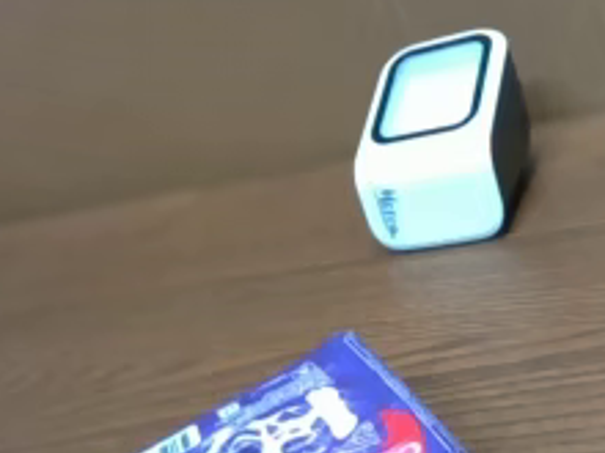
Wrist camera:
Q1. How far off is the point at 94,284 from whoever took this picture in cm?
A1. 72.8 centimeters

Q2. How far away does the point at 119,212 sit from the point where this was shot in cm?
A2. 86.6 centimeters

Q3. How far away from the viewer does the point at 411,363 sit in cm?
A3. 44.6 centimeters

